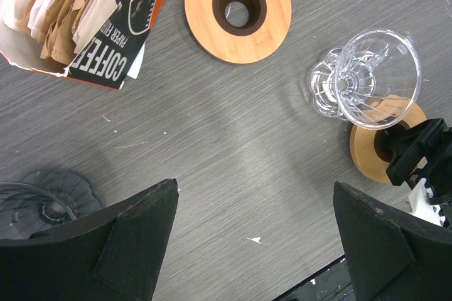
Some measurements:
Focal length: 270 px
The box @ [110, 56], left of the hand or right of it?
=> left
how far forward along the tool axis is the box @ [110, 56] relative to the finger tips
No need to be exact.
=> 14 cm
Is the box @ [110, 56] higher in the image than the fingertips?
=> yes
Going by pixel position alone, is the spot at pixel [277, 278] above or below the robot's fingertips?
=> below
